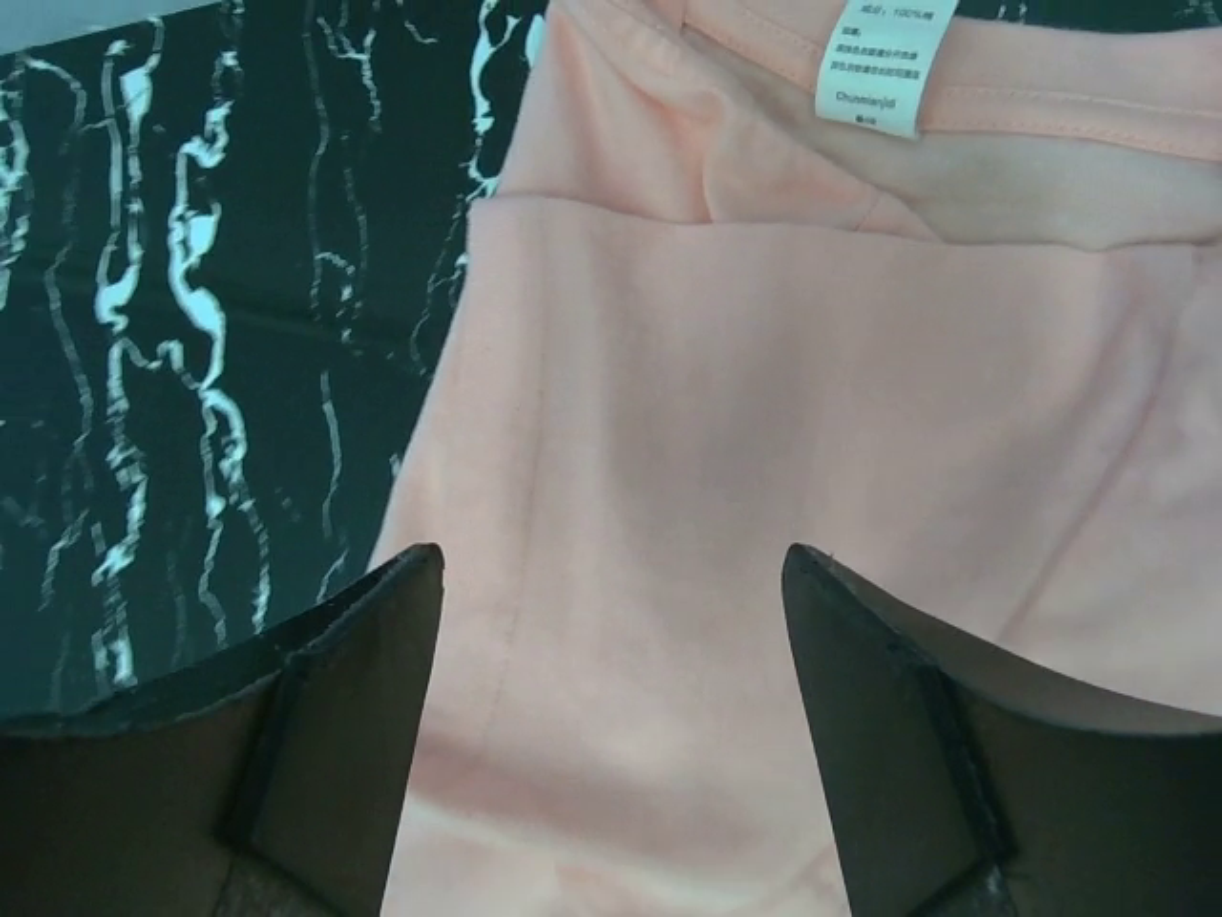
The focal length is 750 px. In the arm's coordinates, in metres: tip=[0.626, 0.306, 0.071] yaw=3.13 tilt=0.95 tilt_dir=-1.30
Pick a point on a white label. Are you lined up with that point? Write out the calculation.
White label: at (884, 42)
Where the gripper would land if lowered straight down: (685, 544)
Gap right in the image ≈ 0.053 m
Gap up in the image ≈ 0.124 m
Image right, in the arm's axes = (cos(yaw), sin(yaw)) = (cos(3.13), sin(3.13)) = (-1.000, 0.012)
Image up, in the arm's axes = (-sin(yaw), cos(yaw)) = (-0.012, -1.000)
Move = gap right × image right + gap up × image up = 0.053 × (-1.000, 0.012) + 0.124 × (-0.012, -1.000) = (-0.054, -0.123) m
New position = tip + move = (0.626, 0.306) + (-0.054, -0.123) = (0.572, 0.183) m
Length of the move = √((-0.054)² + (-0.123)²) = 0.134 m
Lined up (within 0.02 m)? 0.134 ≥ 0.02, so no
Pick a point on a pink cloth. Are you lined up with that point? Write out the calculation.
Pink cloth: at (753, 325)
Where the gripper would land if lowered straight down: (685, 544)
Gap right in the image ≈ 0.018 m
Gap up in the image ≈ 0.057 m
Image right, in the arm's axes = (cos(yaw), sin(yaw)) = (cos(3.13), sin(3.13)) = (-1.000, 0.012)
Image up, in the arm's axes = (-sin(yaw), cos(yaw)) = (-0.012, -1.000)
Move = gap right × image right + gap up × image up = 0.018 × (-1.000, 0.012) + 0.057 × (-0.012, -1.000) = (-0.019, -0.057) m
New position = tip + move = (0.626, 0.306) + (-0.019, -0.057) = (0.607, 0.249) m
Length of the move = √((-0.019)² + (-0.057)²) = 0.060 m
Lined up (within 0.02 m)? 0.060 ≥ 0.02, so no
